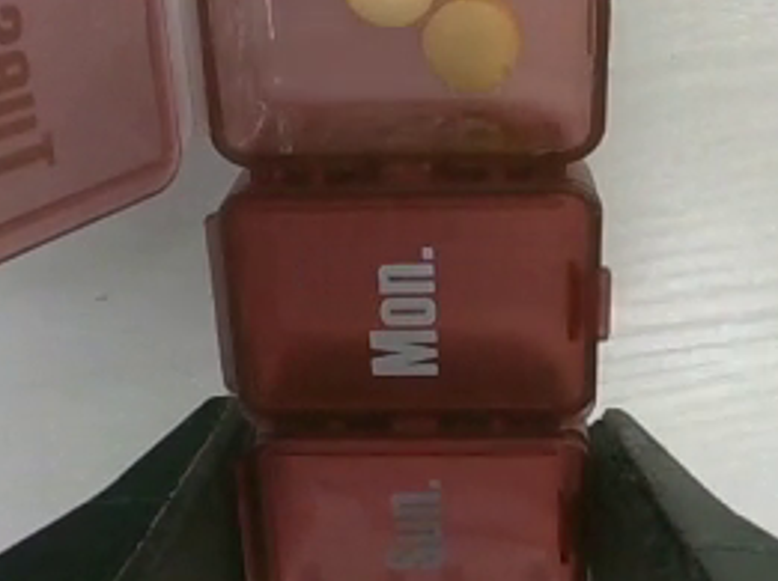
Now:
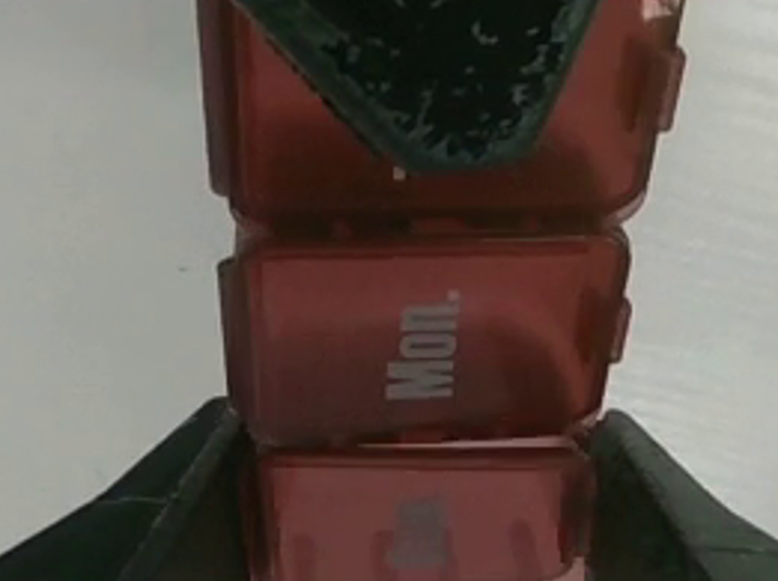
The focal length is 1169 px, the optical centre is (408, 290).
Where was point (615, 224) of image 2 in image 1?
moved
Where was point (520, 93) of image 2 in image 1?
moved
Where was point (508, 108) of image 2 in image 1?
moved
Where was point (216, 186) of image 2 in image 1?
moved
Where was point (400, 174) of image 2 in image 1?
moved
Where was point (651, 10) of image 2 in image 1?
moved
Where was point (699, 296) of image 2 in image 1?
out of view
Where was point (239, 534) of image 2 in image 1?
on the gripper
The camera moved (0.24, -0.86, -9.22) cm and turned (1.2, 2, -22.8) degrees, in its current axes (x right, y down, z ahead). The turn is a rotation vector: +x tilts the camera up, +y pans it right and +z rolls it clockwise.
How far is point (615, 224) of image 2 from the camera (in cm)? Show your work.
In image 1: it moved, so can't triangulate
Depth by eye ≈ 11.6 cm
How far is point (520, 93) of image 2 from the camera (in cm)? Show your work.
In image 1: it moved, so can't triangulate
Depth by eye ≈ 8.8 cm
